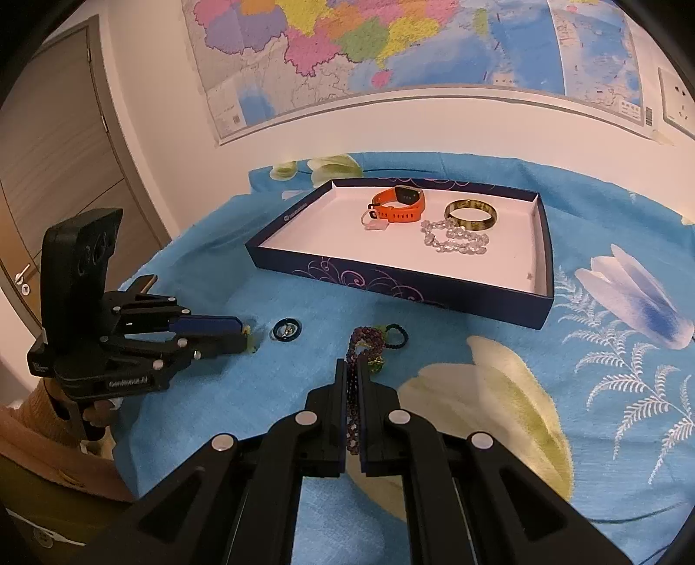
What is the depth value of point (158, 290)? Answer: 13.2 in
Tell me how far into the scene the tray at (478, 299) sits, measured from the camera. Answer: 6.6 in
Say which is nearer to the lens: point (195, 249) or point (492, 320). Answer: point (492, 320)
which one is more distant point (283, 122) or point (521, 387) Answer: point (283, 122)
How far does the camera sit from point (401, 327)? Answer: 7.5 in
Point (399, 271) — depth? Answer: 7.5 in
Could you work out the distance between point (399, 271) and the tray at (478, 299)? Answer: 2.4 in
